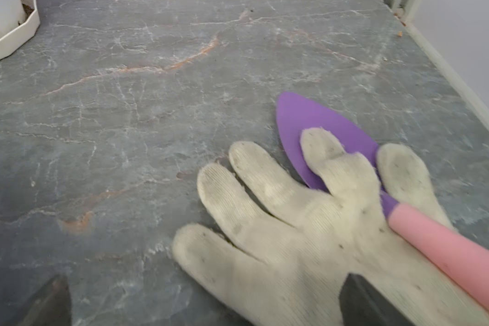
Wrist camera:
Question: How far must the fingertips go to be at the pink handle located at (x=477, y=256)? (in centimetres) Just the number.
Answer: 14.9

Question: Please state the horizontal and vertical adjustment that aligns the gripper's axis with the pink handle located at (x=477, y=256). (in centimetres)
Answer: right: 13.5, down: 3.8

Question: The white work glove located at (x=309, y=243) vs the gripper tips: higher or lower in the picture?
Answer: higher

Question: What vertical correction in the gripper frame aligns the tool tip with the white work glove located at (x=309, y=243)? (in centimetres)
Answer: down: 4.3

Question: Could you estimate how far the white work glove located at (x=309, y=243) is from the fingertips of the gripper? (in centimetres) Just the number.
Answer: 9.2

